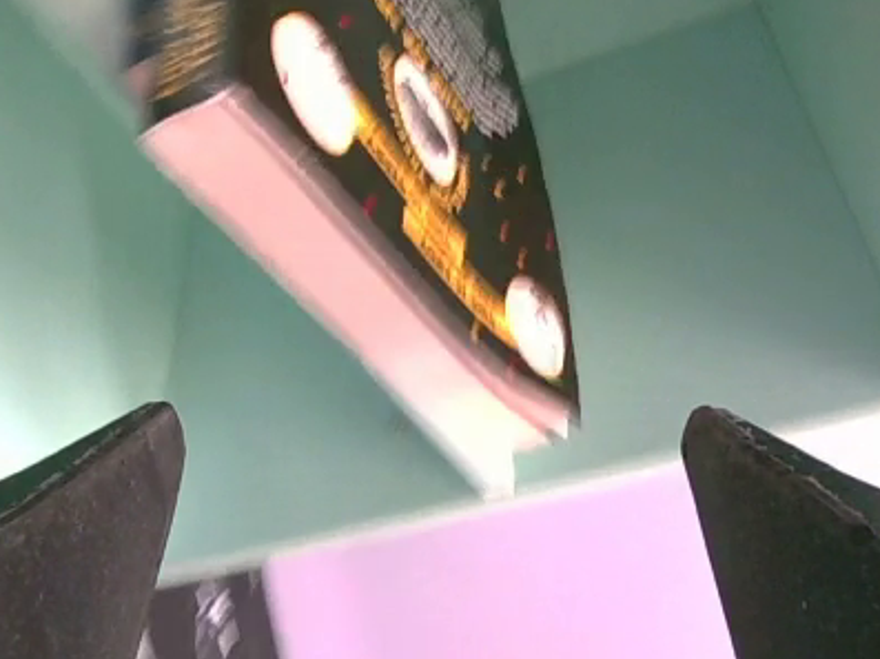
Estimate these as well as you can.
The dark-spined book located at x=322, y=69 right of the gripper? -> No
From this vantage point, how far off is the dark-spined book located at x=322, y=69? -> 16.0 centimeters
